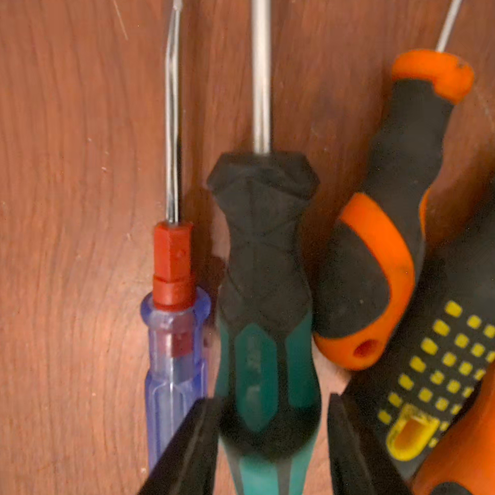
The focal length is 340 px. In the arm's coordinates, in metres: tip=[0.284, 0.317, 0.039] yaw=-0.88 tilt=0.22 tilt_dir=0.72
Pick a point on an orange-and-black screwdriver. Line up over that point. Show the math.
Orange-and-black screwdriver: pixel (373, 261)
Spot straight below the gripper: (283, 420)
Error right in the picture ≈ 0.024 m
Error up in the picture ≈ 0.043 m
Picture right, in the arm's axes = (cos(yaw), sin(yaw)) = (cos(-0.88), sin(-0.88)) = (0.637, -0.771)
Picture up, in the arm's axes = (-sin(yaw), cos(yaw)) = (0.771, 0.637)
Move = error right · picture right + error up · picture up = 0.024 · (0.637, -0.771) + 0.043 · (0.771, 0.637) = (0.048, 0.009) m
Goal = tip + move = (0.284, 0.317) + (0.048, 0.009) = (0.332, 0.326) m
Length of the move = √(0.048² + 0.009²) = 0.049 m
Lined up before the move (within 0.02 m)? 0.049 ≥ 0.02, so no
